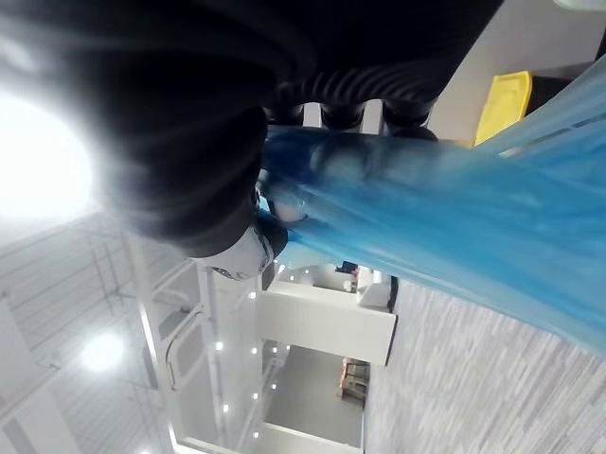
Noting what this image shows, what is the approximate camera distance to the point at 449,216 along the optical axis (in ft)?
0.260

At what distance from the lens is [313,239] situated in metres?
0.106

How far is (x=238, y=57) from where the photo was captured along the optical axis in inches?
1.95

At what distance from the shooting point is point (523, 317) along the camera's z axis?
0.284 feet

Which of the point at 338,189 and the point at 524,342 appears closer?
the point at 338,189

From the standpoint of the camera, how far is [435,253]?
0.087m

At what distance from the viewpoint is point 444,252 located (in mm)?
85

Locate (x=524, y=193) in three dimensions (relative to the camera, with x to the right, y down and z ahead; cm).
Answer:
(6.0, -1.2, 7.6)

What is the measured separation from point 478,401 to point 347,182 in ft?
7.037

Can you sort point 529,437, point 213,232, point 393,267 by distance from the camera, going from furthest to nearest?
point 529,437 → point 393,267 → point 213,232

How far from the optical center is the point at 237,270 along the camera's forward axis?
0.328 ft

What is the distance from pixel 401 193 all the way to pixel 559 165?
0.041 metres

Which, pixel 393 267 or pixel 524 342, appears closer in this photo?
pixel 393 267

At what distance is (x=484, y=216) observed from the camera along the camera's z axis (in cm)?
7.8

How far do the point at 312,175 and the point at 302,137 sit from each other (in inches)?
0.64

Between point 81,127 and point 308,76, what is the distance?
4.7cm

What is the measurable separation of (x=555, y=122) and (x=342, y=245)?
6.7 cm

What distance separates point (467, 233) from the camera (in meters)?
0.080

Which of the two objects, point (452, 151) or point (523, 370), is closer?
point (452, 151)

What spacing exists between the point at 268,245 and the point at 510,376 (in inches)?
72.25

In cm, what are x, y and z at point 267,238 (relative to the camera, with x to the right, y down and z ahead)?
(-1.0, 0.1, 10.1)

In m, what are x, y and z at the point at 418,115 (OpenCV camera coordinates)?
(0.042, -0.042, 0.101)

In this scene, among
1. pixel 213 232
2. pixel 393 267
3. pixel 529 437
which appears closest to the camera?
pixel 213 232
